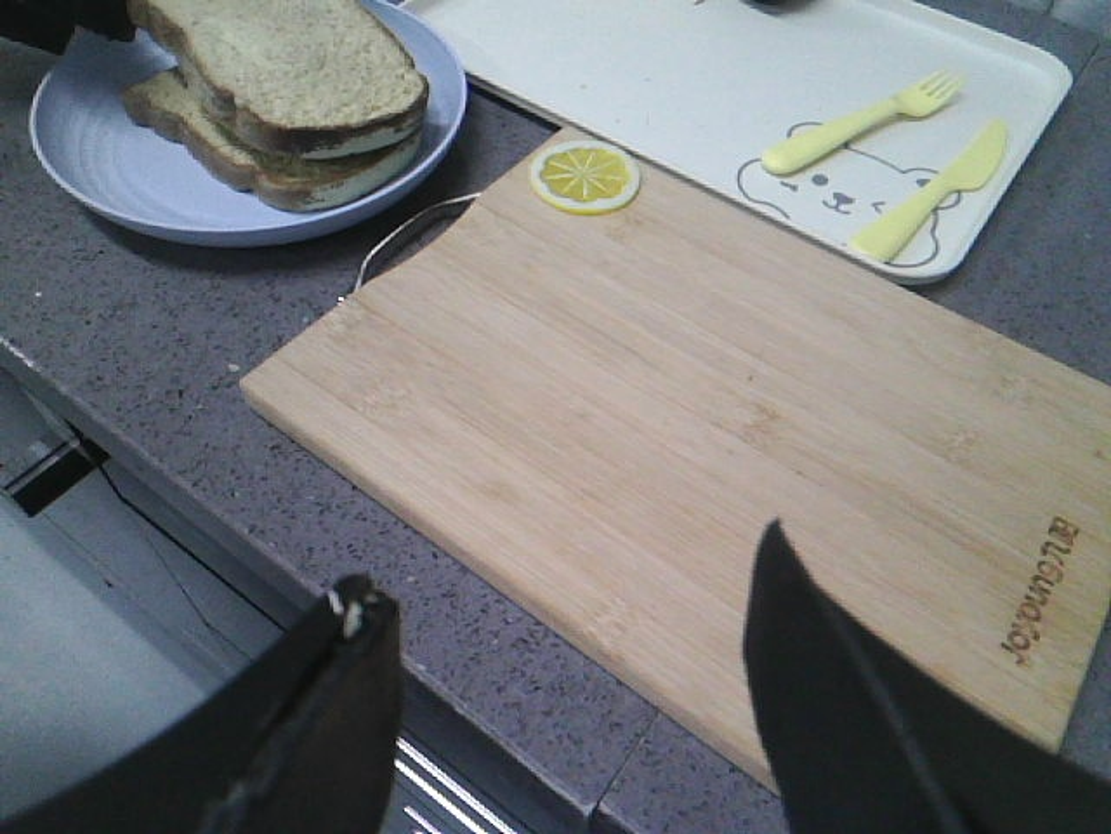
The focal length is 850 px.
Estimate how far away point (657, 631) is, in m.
0.306
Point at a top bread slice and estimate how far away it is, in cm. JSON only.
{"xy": [306, 79], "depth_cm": 42.8}
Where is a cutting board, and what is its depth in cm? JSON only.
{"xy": [587, 400], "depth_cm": 36.6}
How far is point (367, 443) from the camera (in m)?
0.348
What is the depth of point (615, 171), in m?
0.453
